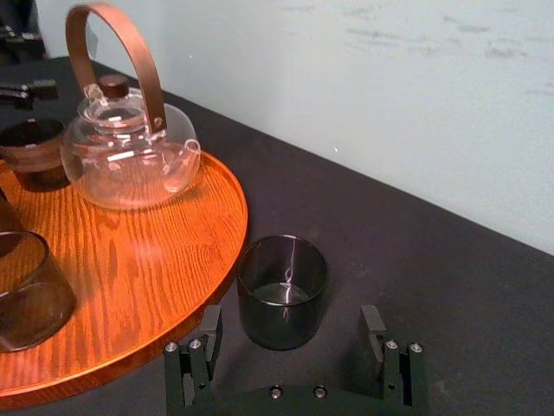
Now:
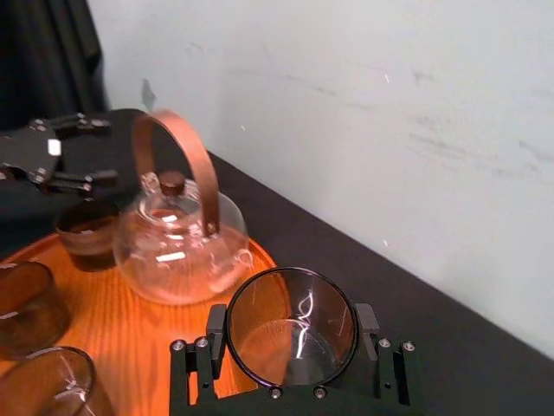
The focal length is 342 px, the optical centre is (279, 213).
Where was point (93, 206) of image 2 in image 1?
[36, 128]
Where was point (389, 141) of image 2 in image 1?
[330, 40]
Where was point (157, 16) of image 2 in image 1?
out of view
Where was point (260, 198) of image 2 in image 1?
[214, 123]
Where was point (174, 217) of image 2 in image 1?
[119, 117]
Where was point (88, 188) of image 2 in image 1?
[25, 96]
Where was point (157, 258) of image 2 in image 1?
[107, 158]
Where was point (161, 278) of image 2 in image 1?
[114, 183]
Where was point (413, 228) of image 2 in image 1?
[358, 127]
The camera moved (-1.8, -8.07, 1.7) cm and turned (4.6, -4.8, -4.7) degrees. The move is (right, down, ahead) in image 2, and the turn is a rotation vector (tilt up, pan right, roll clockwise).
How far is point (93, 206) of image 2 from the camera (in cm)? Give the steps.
In image 1: (36, 128)
Lens distortion: small
With the camera's turn undone = (36, 128) rotated by (-4.6, 4.8, 4.7) degrees = (87, 143)
Disparity in y = 143 − 206 = -63 px
Pixels from centre = 143 − 213 = -70 px
Depth = (focal length × move down − pixels from centre × move ahead) / disparity = (342 × (-8.07) − (-70) × 1.7) / (-63) = (-2759.94 − (-119)) / (-63) = -2640.94 / (-63) = 41.9 cm
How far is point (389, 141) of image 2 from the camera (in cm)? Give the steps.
In image 1: (330, 40)
Lens distortion: small
With the camera's turn undone = (330, 40) rotated by (-4.6, 4.8, 4.7) degrees = (370, 76)
Disparity in y = 76 − 141 = -65 px
Pixels from centre = 76 − 213 = -137 px
Depth = (focal length × move down − pixels from centre × move ahead) / disparity = (342 × (-8.07) − (-137) × 1.7) / (-65) = (-2759.94 − (-232.9)) / (-65) = -2527.04 / (-65) = 38.9 cm
